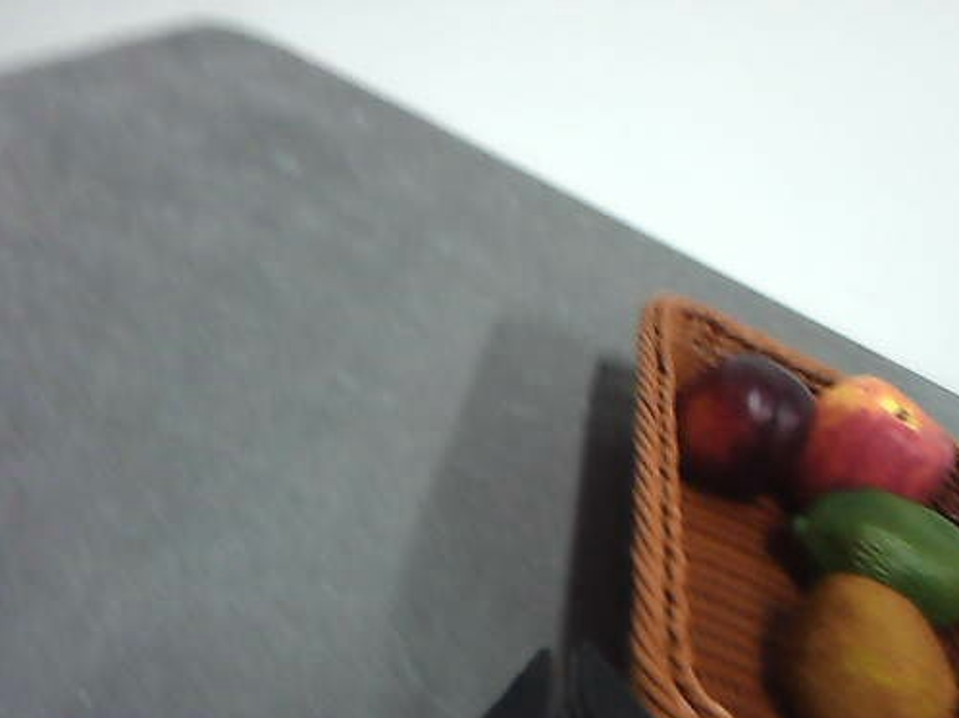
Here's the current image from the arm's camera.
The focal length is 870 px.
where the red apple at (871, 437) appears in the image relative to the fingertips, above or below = above
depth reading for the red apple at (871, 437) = 38.9 cm
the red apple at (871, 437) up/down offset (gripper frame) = 5.5 cm down
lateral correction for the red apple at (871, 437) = 13.4 cm right
